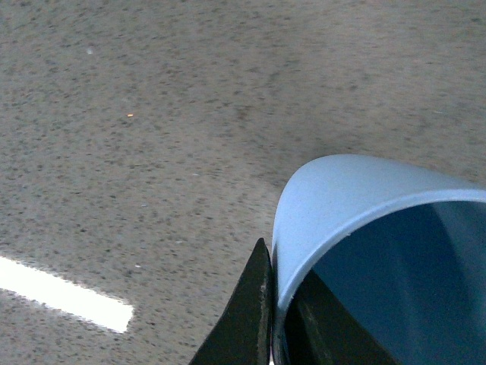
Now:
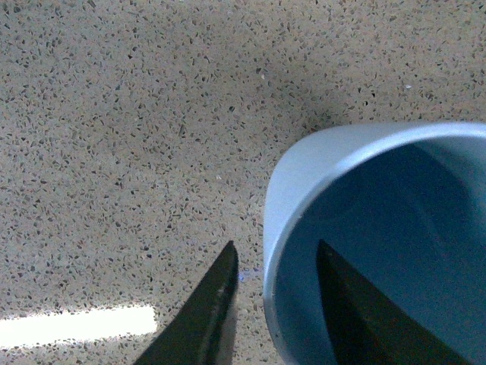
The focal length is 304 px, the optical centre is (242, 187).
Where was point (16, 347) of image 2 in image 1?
out of view
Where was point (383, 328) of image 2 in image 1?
on the gripper
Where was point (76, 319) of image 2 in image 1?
out of view
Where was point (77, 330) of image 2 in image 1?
out of view
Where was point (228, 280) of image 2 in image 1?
on the gripper
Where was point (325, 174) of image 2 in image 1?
moved
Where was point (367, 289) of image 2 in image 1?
on the gripper
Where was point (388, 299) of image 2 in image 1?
on the gripper
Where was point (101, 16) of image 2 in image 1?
out of view
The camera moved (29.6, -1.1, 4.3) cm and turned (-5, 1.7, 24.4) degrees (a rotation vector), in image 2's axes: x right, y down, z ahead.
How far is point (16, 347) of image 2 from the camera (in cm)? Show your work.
Same point in image 1: out of view, so can't triangulate
Depth ≈ 17.6 cm
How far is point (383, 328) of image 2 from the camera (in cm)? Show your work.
Same point in image 1: it moves with the camera, so can't triangulate
Depth ≈ 6.3 cm
